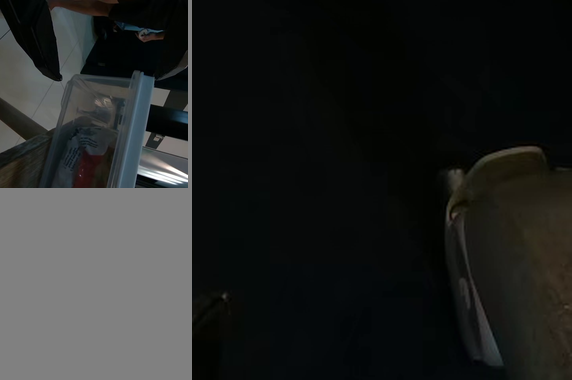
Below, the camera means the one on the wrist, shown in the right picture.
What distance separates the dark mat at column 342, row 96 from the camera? ~0.606 m.
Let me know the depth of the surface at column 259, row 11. ~0.603 m.
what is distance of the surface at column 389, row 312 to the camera ~0.596 m.
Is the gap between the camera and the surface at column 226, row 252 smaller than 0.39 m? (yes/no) No.
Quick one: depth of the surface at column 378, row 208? ~0.601 m.
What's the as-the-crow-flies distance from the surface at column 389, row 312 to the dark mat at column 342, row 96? ~0.207 m.
